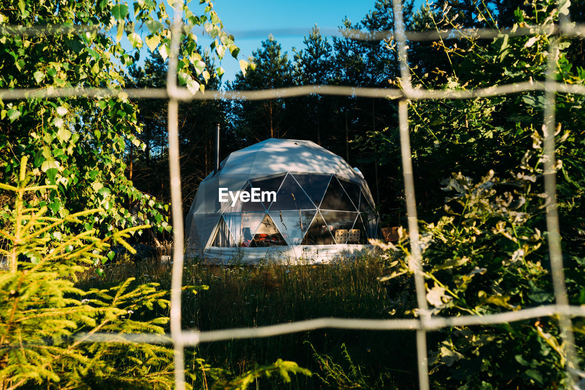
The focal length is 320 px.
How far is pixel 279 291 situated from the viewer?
3123 millimetres

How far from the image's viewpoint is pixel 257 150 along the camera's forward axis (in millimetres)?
9633

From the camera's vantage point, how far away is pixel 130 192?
8.84 feet

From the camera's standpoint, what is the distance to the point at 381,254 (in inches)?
185

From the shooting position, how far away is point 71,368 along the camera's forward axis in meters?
1.14

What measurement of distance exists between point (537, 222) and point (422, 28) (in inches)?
523

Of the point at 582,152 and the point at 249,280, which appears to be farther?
the point at 249,280

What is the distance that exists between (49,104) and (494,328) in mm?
2514

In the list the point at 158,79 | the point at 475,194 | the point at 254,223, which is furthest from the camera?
the point at 158,79

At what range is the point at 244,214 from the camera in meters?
8.50

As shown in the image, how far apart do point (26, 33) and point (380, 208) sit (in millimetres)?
2383

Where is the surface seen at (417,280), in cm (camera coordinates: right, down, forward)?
(40, 27, 103)

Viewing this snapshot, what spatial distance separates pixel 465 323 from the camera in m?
1.00

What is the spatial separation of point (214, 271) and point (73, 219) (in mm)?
3863

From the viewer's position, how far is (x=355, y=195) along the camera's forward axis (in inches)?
383

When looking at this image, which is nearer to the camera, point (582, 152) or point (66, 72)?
point (582, 152)

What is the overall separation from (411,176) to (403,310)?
2.69 ft

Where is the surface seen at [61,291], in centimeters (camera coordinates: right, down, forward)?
(-69, 29, 97)

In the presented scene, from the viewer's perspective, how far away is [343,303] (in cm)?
268

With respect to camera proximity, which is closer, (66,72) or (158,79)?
(66,72)

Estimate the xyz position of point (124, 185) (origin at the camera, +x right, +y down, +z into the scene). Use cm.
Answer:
(-140, -8, 269)

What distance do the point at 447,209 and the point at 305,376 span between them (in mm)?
1294

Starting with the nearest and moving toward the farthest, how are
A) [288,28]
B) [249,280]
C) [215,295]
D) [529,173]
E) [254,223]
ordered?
[529,173] → [288,28] → [215,295] → [249,280] → [254,223]
